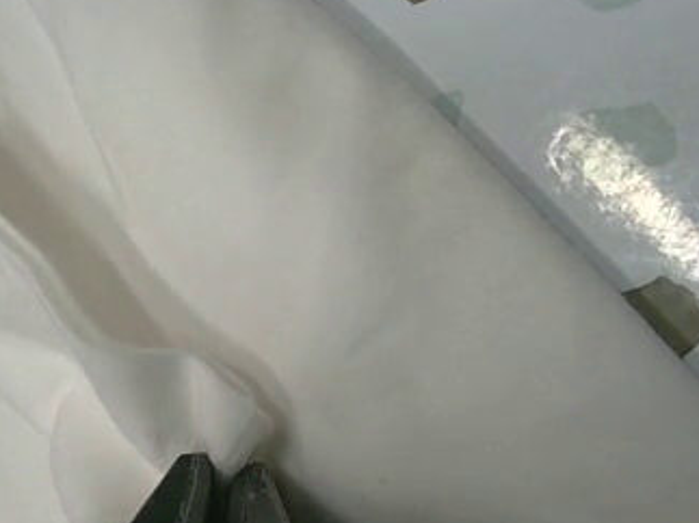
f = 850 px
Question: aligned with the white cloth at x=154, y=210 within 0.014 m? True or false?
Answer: false

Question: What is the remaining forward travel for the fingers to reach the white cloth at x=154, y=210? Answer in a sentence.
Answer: To be level with the white cloth at x=154, y=210, the gripper must still advance 0.040 m.

